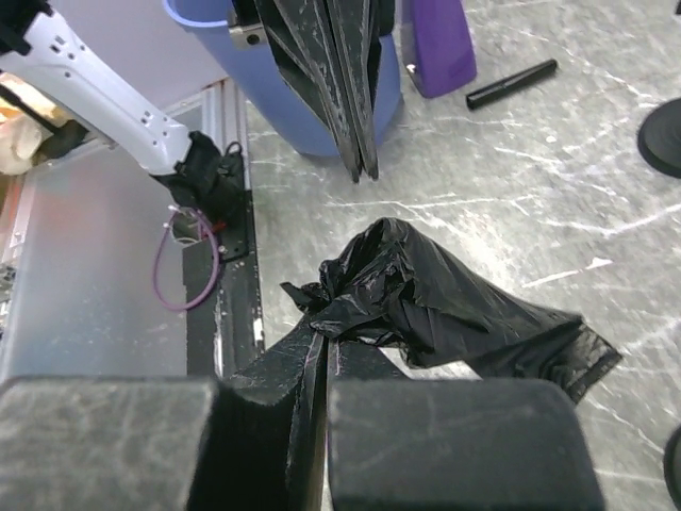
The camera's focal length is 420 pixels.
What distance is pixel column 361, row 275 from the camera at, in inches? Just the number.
6.1
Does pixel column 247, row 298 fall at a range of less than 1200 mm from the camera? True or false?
true
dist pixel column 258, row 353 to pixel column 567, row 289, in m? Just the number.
0.387
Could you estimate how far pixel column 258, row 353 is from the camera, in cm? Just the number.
55.5
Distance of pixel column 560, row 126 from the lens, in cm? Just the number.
54.5
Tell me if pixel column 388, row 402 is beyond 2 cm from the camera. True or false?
true
